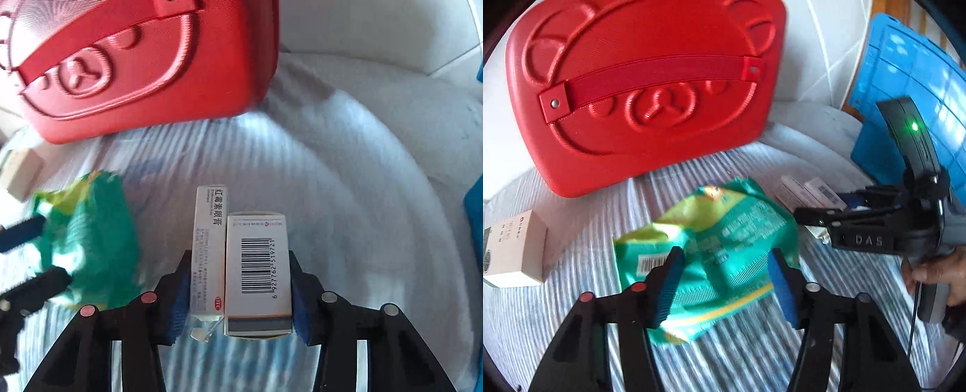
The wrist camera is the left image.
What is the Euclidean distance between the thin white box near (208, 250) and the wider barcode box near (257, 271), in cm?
2.6 centimeters.
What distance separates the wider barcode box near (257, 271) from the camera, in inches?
3.7 inches.
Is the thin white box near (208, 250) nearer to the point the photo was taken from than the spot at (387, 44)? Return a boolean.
True
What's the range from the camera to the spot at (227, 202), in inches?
4.7 inches.
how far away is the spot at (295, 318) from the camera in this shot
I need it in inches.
3.1 inches.
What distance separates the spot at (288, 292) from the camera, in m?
0.087 meters.
